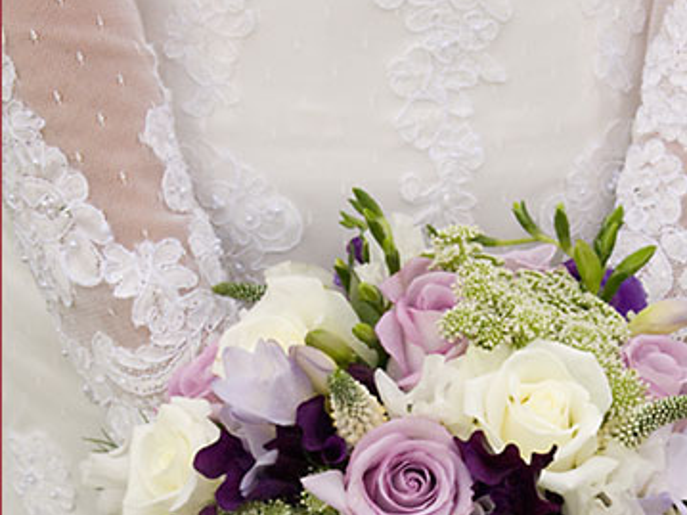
* **straight-line distance the lavender rose near (x=400, y=485) to the deep purple bloom near (x=274, y=458):** 6.2 centimeters
